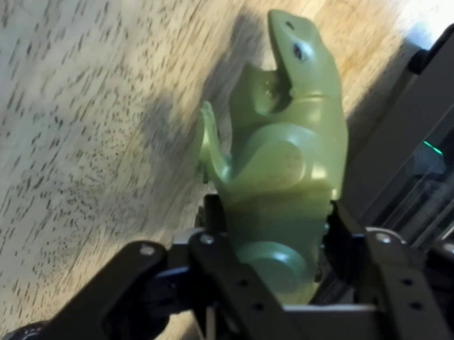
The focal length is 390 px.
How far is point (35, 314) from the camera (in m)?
0.21
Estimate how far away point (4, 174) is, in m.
0.15
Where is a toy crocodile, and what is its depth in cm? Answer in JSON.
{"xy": [278, 177], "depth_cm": 13.5}
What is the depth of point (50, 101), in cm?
14.1
